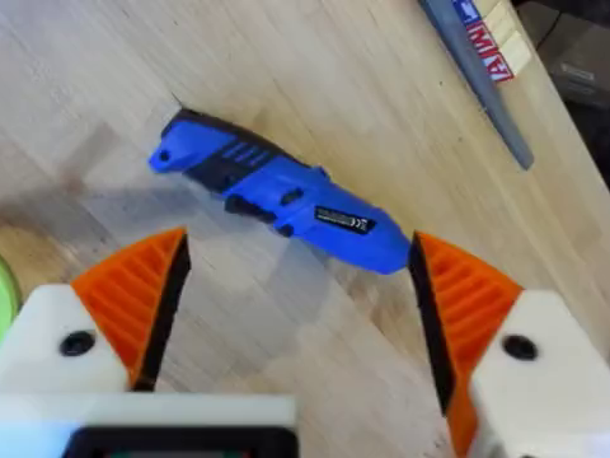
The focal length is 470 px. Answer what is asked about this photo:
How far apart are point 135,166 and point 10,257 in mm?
90

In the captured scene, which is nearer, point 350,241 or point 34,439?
point 34,439

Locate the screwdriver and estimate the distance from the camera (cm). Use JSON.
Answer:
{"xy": [277, 202], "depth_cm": 30.5}

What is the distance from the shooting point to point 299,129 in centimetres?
35.0

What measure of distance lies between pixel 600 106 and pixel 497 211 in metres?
1.876

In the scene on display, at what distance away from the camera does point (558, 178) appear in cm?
49.9

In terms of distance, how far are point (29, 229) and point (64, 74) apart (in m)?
0.095

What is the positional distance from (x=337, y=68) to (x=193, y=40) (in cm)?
11.4

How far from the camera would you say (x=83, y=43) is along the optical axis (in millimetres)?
278

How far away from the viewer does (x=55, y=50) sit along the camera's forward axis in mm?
270

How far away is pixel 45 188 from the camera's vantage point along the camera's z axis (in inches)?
10.71

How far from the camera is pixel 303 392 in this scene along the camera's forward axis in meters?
0.364

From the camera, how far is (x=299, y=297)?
14.09 inches

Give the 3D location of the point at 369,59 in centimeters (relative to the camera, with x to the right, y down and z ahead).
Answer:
(5.2, -13.8, 37.8)

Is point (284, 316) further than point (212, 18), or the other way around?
point (284, 316)

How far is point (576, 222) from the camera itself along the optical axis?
51.6 cm

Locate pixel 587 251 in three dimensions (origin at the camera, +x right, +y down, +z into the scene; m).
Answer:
(0.315, 0.025, 0.529)

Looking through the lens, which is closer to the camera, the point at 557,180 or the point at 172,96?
the point at 172,96
